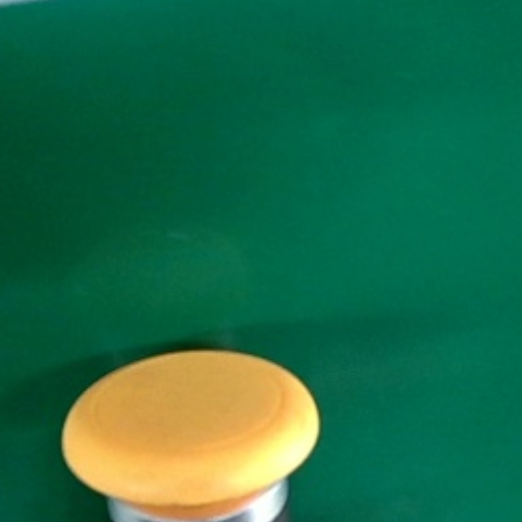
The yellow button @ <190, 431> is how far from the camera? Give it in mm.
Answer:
Approx. 123 millimetres.
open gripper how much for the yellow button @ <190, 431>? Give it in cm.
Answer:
Approx. 2.9 centimetres.
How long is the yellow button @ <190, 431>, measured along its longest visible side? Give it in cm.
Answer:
Approx. 4.1 centimetres.
